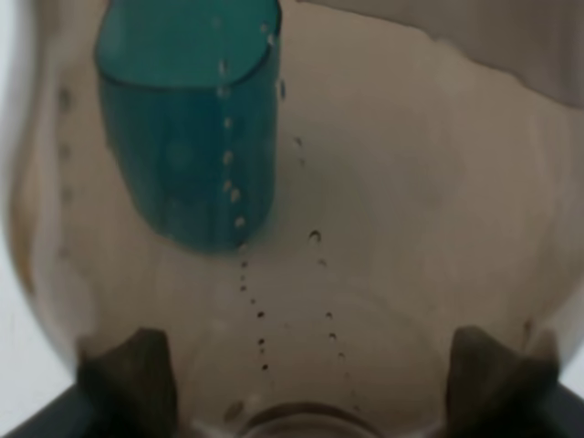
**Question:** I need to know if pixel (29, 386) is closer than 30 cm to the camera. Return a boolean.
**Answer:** true

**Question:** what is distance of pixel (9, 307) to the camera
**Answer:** 22.4 cm

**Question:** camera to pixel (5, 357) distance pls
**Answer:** 21.4 cm

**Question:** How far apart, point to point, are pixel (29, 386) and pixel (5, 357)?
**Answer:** 1.6 cm

